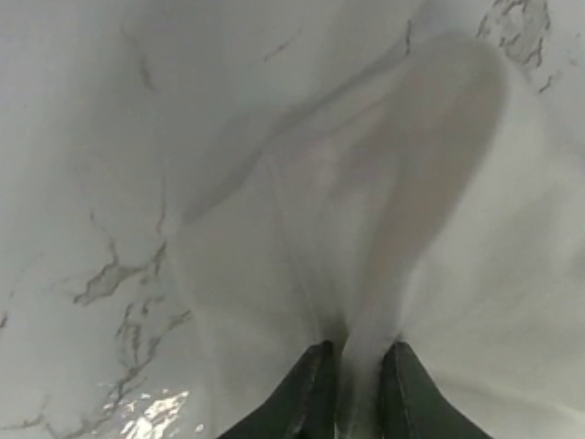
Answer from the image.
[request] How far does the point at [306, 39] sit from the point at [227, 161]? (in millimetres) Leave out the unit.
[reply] 27
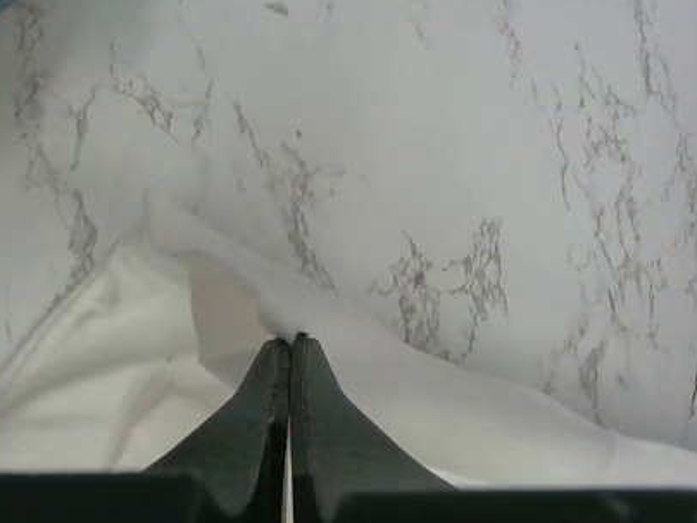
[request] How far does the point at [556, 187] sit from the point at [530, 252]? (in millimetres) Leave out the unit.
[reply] 42
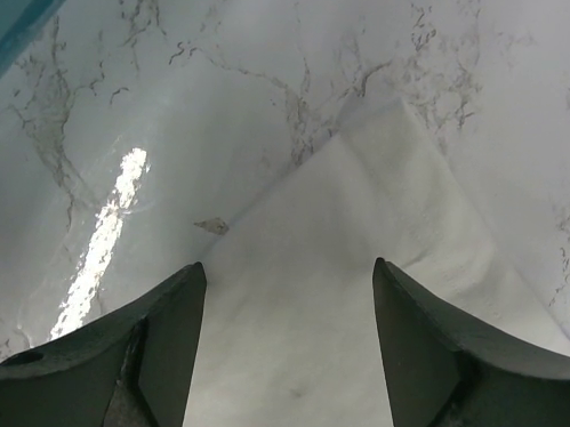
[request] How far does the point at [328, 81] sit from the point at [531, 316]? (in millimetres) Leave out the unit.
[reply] 120
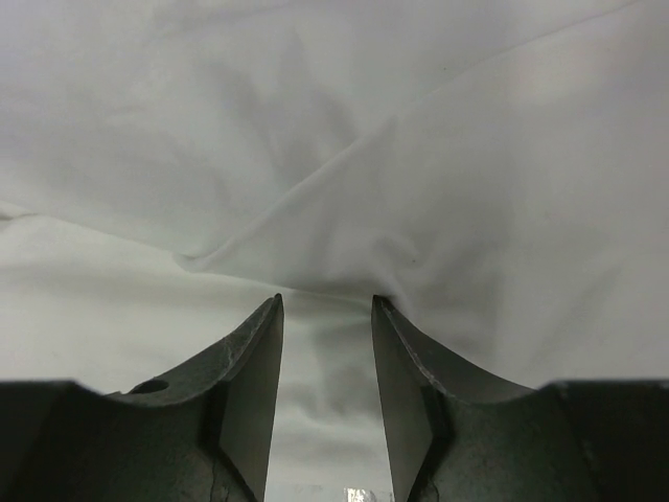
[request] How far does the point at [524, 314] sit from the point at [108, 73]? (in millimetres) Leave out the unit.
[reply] 196
